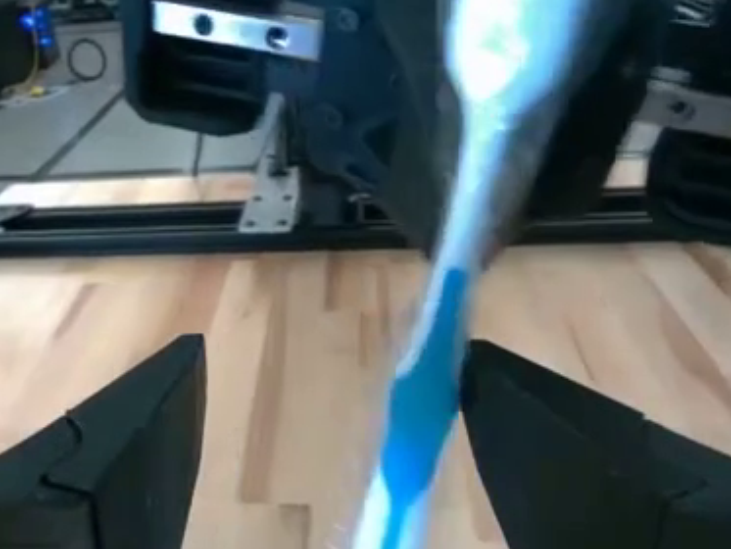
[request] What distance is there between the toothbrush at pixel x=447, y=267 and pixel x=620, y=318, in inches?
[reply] ~17.6 inches
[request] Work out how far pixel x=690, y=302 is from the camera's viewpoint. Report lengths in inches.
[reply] ~20.7 inches
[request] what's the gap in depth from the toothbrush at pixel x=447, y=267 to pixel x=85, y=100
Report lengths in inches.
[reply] ~146.4 inches
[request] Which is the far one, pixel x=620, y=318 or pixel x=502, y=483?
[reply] pixel x=620, y=318
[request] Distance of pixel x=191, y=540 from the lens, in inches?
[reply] ~13.2 inches
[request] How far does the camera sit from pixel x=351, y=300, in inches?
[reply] ~20.7 inches
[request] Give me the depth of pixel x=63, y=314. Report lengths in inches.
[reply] ~20.1 inches
